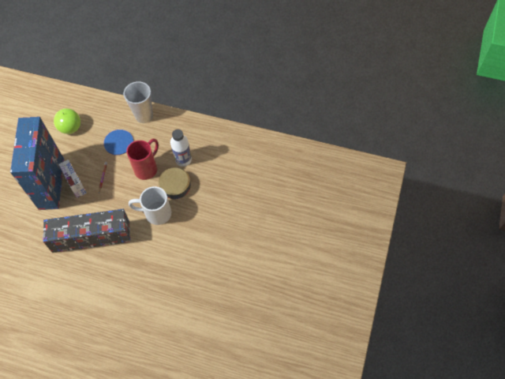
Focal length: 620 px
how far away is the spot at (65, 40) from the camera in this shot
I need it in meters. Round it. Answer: It's 2.8 m away.
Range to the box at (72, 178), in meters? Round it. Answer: Roughly 1.7 m.
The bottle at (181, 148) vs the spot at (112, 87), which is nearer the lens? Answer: the bottle at (181, 148)
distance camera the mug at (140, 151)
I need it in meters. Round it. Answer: 1.7 m or so.
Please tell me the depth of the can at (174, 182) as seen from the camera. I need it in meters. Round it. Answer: I'd say 1.7 m.
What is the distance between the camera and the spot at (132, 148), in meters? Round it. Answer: Looks like 1.7 m.
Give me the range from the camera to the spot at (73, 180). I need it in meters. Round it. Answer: The depth is 1.6 m.
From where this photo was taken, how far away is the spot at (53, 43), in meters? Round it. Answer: It's roughly 2.8 m from the lens.
